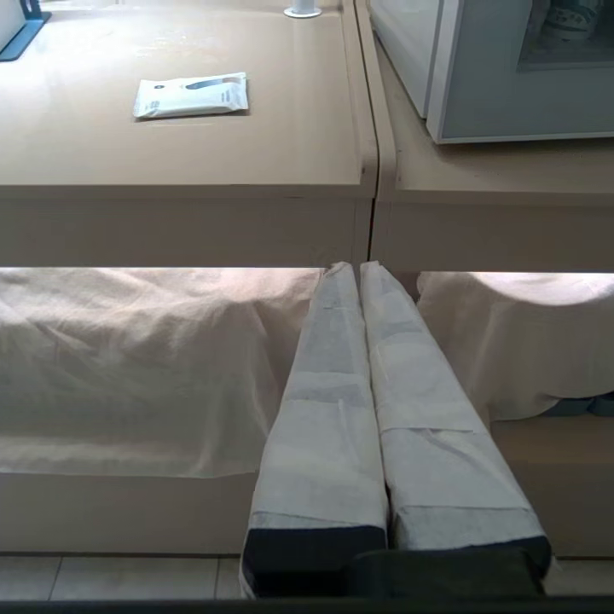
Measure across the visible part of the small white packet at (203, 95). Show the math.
True span ≈ 12.4 cm
Edge pixels: (134, 101), (246, 92)
Apparent span = √((246 - 134)² + (101 - 92)²) = 112 px
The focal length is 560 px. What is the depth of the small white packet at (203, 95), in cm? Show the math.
Distance = focal length · true span / apparent span = 560 · 12.4 / 112 = 62.0 cm
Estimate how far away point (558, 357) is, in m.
0.803
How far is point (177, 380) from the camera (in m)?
0.827
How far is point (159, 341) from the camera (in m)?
0.808
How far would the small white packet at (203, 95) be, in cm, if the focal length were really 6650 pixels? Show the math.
Distance = focal length · true span / apparent span = 6650 · 12.4 / 112 = 736.2 cm
